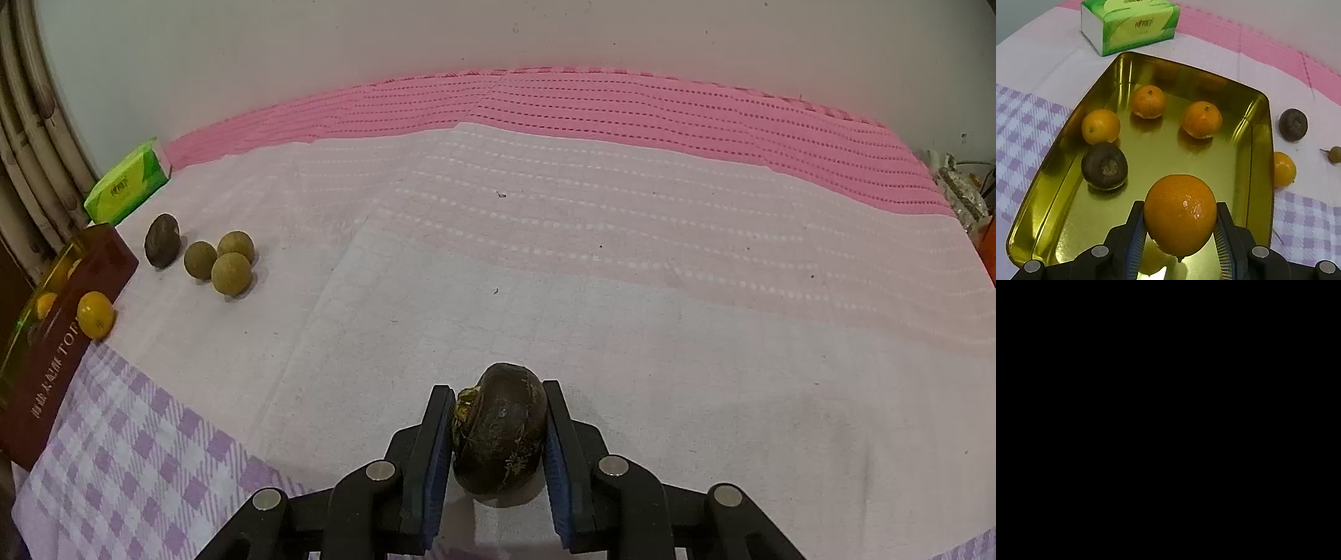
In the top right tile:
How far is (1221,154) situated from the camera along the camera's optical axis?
9.47 inches

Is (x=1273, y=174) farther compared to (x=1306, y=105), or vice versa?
(x=1306, y=105)

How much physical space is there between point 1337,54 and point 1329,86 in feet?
0.38

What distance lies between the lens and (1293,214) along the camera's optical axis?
0.21 meters

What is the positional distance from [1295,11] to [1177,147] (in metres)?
0.43

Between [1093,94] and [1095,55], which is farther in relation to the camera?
[1095,55]

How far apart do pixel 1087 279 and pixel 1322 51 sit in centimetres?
60.1

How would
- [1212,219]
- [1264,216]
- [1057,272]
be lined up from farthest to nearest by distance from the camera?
[1264,216], [1212,219], [1057,272]

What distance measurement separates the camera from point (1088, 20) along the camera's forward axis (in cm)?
30.2

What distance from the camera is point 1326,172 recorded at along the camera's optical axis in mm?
252

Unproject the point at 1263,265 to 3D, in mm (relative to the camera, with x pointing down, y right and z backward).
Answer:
(43, 32, -64)

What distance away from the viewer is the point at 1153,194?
0.10 metres

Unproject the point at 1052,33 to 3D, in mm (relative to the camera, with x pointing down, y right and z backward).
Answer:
(-187, -205, -336)

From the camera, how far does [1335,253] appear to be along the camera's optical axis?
182 mm

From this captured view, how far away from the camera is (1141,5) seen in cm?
30.0

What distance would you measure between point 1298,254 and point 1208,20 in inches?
18.15

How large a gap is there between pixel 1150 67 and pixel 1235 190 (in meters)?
0.16

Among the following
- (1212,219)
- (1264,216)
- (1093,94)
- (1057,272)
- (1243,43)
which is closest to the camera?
(1057,272)

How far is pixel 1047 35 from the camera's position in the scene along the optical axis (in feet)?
1.09

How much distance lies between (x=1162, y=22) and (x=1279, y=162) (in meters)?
0.27

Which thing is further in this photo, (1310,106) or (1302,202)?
(1310,106)

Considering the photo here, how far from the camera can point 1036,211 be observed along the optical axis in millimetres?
149

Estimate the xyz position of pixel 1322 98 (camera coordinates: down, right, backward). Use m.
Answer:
(-0.080, 0.287, -0.356)
